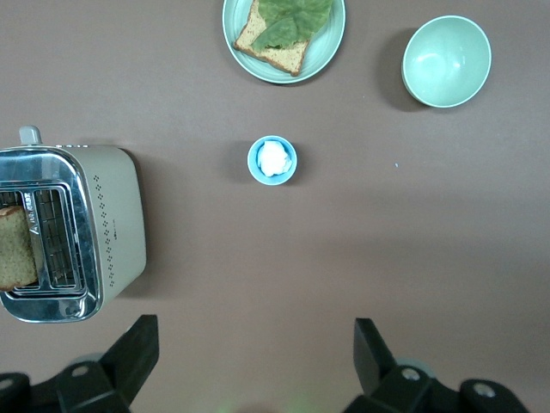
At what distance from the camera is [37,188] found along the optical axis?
1.434 feet

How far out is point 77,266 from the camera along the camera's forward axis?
0.464m

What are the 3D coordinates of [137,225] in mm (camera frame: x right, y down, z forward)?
(-245, 27, 579)

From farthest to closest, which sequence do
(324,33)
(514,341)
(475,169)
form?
1. (514,341)
2. (475,169)
3. (324,33)

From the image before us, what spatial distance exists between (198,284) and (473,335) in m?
0.553

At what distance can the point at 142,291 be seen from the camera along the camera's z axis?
655 millimetres

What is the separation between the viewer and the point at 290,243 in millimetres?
629

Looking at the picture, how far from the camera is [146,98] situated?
586 millimetres

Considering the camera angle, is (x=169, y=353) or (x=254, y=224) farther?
(x=169, y=353)

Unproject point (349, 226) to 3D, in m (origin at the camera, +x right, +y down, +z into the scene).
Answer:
(0.133, 0.031, 0.620)

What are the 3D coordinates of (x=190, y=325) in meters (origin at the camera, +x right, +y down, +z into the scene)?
(-0.175, 0.231, 0.666)

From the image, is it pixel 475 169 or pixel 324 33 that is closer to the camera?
pixel 324 33

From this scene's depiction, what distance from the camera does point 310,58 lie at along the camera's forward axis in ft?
1.829

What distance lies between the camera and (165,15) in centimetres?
56.0

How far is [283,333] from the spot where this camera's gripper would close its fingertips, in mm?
533

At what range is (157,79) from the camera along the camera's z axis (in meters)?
0.579

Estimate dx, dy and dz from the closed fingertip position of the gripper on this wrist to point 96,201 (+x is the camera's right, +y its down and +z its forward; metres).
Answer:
(-0.242, -0.074, 0.297)

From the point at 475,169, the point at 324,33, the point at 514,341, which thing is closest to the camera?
the point at 324,33

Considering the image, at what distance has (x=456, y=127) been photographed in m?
0.580

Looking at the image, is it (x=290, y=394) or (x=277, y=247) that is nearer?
(x=277, y=247)

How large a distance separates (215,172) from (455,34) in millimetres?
456

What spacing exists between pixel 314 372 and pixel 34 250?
54.3cm

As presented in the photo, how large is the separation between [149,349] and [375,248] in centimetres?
54.0

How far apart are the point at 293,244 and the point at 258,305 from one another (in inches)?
5.54

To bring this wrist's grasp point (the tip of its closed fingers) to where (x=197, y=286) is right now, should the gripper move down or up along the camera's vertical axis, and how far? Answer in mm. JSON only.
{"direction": "down", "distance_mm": 88}

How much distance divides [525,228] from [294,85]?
498mm

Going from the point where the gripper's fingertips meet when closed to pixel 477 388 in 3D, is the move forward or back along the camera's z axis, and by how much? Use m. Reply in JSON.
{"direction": "back", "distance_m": 0.067}
